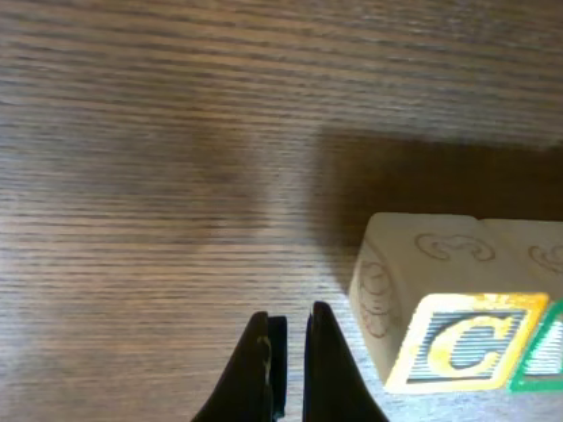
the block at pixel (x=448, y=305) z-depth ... 8.7 cm
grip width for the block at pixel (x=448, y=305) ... 4.3 cm
